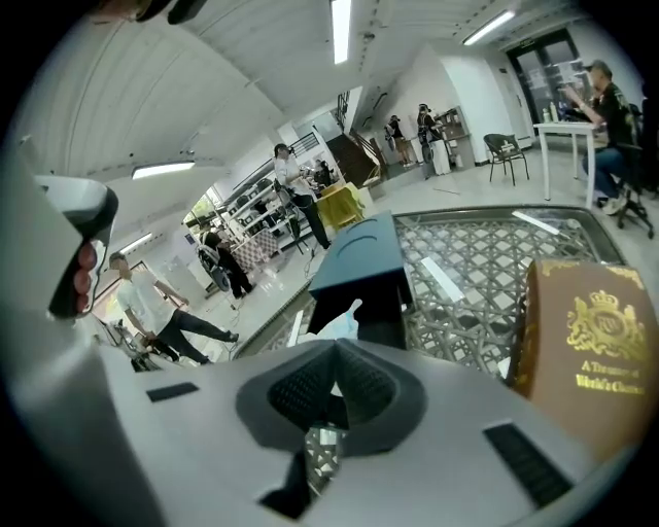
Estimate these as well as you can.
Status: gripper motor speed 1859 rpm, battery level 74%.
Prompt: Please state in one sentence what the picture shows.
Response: The picture shows a wide-angle view from a gripper over a patterned tabletop bearing a dark teal box and a brown book-like object, with several people in a white-walled room beyond.

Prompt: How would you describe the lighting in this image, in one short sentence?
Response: The room is brightly lit by elongated white ceiling lights, with additional light entering through glazed areas.

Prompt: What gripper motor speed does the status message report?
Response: The reported gripper motor speed is 1859 rpm.

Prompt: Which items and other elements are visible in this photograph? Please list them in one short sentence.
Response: Visible are a brown book-like object with gold decoration, a dark teal box, a patterned tabletop, gripper jaws, several people, a white table, chairs and ceiling lights.

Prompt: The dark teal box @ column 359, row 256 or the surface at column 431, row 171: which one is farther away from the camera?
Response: the surface at column 431, row 171

